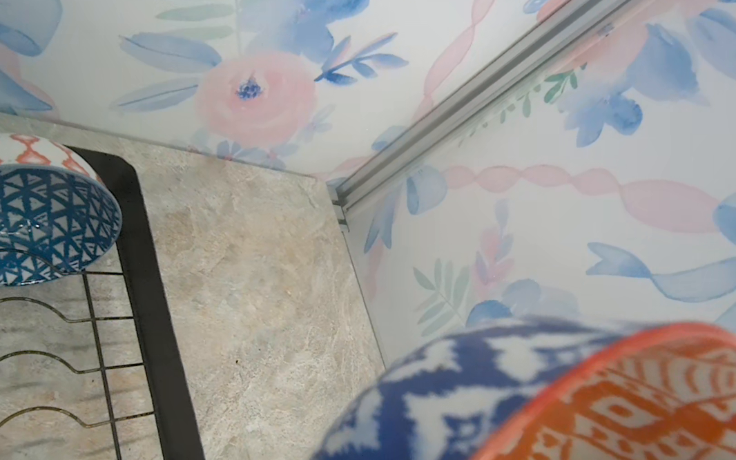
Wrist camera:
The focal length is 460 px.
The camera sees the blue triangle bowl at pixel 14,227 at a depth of 11.6 inches.
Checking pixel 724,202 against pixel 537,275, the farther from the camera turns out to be pixel 537,275.
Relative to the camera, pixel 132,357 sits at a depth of 12.6 inches.
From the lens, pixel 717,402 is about 4.4 inches away.
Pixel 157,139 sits 18.7 inches from the camera.
